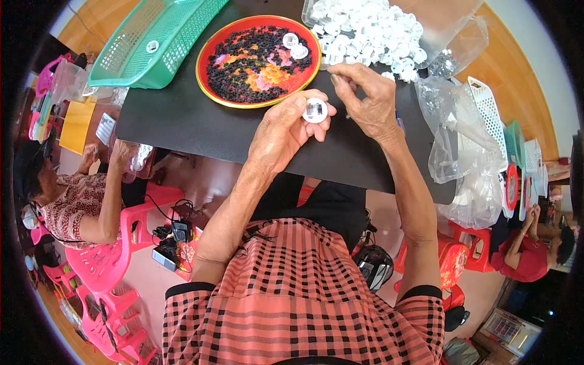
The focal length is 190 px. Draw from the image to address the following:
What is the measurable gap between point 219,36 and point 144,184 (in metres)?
0.739

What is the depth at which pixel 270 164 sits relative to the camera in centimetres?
23.9

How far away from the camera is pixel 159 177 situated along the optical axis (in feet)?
3.294

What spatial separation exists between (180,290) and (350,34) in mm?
540

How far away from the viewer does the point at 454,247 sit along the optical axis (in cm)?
68.8

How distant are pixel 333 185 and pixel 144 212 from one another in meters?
0.886

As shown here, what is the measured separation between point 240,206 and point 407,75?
0.408m

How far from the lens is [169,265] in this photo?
0.600m

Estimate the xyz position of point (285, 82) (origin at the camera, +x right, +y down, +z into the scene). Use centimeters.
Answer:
(-2.4, -16.3, 29.2)

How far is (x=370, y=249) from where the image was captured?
0.730m

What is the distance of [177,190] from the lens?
101.9 centimetres

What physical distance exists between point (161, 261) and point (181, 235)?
0.204 meters

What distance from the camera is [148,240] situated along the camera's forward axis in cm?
73.9

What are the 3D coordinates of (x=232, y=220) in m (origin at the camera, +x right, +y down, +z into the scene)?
(-0.105, 0.067, 0.276)

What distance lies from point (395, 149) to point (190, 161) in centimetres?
108.8

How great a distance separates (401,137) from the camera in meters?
0.247

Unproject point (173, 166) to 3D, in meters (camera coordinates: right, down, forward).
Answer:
(-0.801, -0.071, 1.008)

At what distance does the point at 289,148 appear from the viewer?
25.8cm
